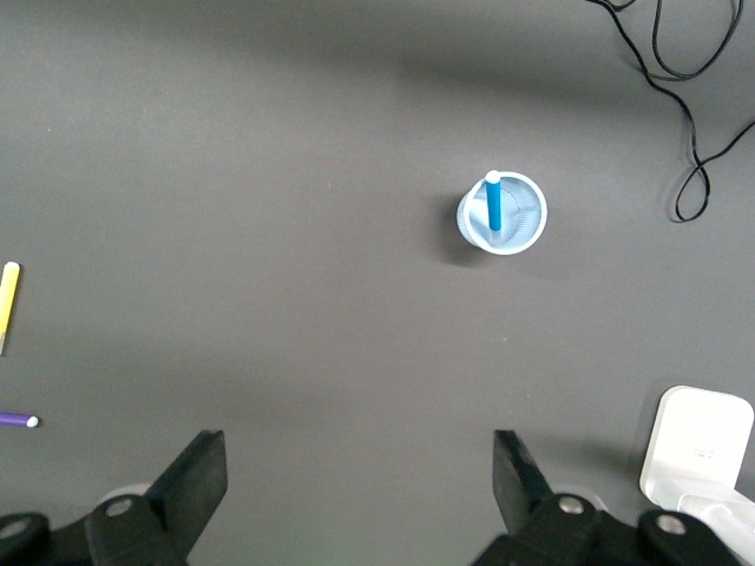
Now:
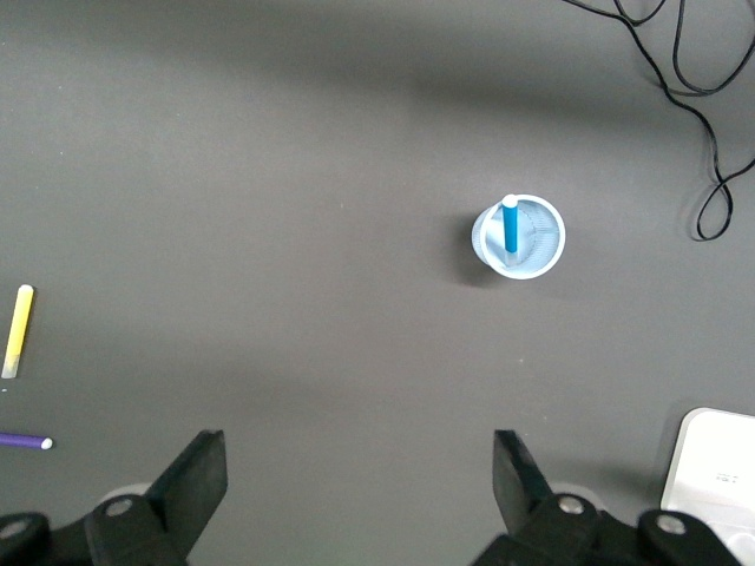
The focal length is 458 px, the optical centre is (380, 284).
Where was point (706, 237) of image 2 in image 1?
[684, 218]
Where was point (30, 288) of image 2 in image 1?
[16, 265]
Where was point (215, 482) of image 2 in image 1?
on the gripper
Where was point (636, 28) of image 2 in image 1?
[618, 14]
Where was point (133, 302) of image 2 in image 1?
[121, 280]
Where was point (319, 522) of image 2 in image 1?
[305, 500]
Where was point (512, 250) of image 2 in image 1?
[496, 229]
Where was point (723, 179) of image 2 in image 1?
[701, 162]
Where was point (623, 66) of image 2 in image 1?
[605, 50]
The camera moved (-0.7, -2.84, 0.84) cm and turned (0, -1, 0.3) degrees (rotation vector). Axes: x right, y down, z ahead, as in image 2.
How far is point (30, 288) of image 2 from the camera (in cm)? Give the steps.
In image 1: (16, 265)
Lens distortion: small
Corrected for the turn = (16, 265) rotated by (0, 1, -0.3) degrees = (29, 267)
Parallax in y = 267 − 288 = -21 px
Pixels from centre = 267 − 284 = -17 px
Depth = (focal length × move down − pixels from centre × move ahead) ÷ parallax = (458 × (-2.84) − (-17) × 0.84) ÷ (-21) = (-1300.72 − (-14.28)) ÷ (-21) = -1286.44 ÷ (-21) = 61.3 cm
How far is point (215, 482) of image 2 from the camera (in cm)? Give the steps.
In image 1: it moves with the camera, so can't triangulate
Depth ≈ 14.2 cm
